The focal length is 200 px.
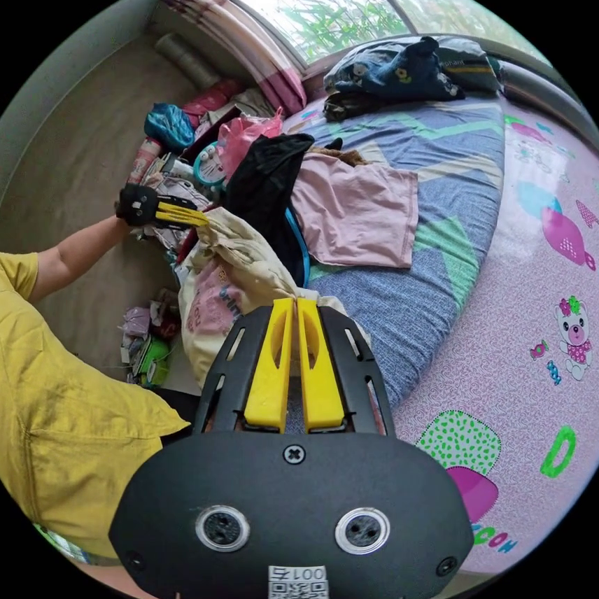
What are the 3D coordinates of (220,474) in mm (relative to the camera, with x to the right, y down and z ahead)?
(-20, 46, 37)

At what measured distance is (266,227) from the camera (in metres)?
0.439

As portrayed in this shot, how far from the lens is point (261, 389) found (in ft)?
0.222

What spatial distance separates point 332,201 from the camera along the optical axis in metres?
0.448

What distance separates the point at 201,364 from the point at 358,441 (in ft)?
1.490

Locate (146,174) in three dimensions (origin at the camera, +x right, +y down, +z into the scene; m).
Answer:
(-1.372, -1.143, 1.246)

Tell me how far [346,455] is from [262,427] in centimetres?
3.0

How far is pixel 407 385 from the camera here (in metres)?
0.267

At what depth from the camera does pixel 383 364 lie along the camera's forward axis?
0.295m

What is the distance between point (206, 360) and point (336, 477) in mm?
440

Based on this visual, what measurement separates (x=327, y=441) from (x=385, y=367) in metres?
0.286

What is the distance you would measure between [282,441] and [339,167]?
577 mm

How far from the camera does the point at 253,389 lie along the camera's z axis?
6.7cm

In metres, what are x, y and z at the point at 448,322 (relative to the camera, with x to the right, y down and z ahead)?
(0.242, 0.037, 0.265)

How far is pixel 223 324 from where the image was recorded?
1.357 ft

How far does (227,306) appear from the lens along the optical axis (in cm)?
42.2

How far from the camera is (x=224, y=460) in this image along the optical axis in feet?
0.133

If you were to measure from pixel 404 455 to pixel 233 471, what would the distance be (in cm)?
4.8
